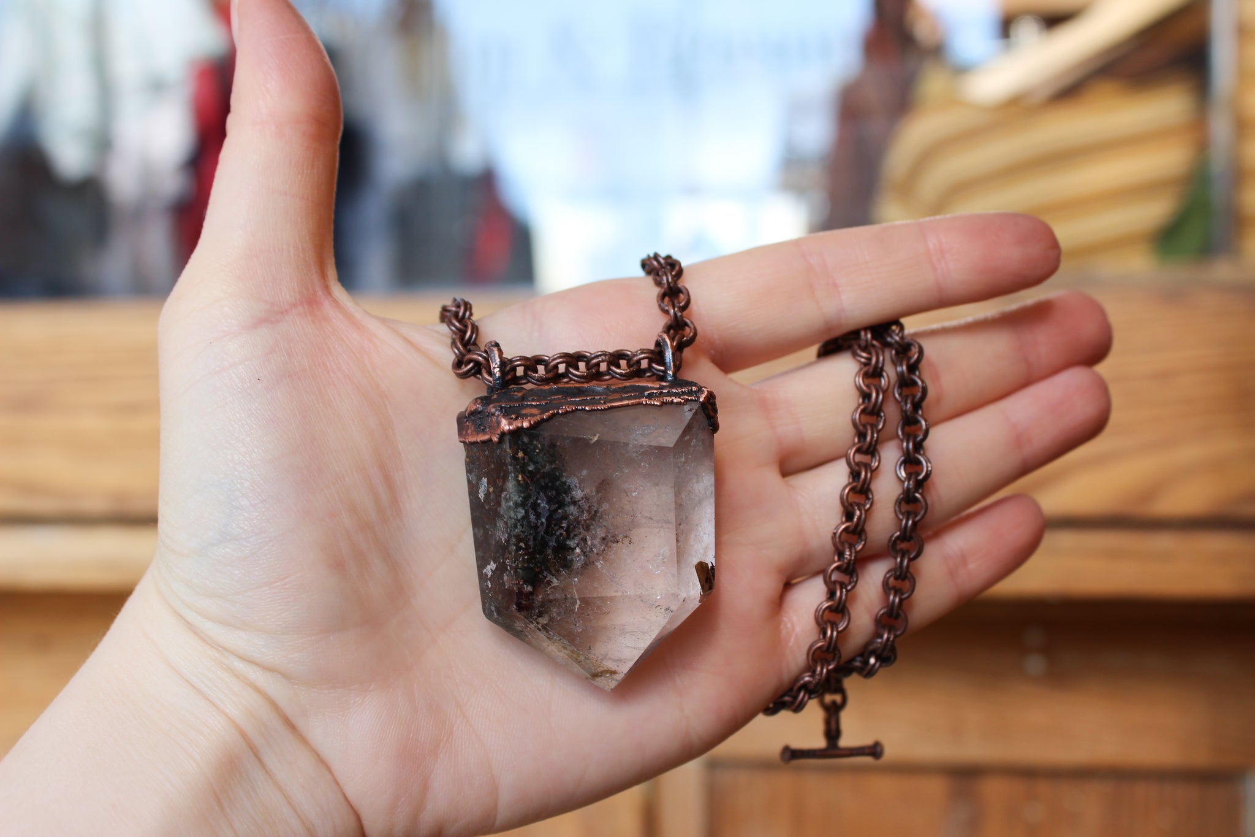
Of the crystal pendant and the toggle clasp, the one nearer the lens is the crystal pendant.
The depth of the point at (560, 58) is 0.318 metres.
Relative to the camera, the point at (206, 351) sits at a depth of 0.195 metres.
The depth of the point at (664, 277) is 0.218 metres.
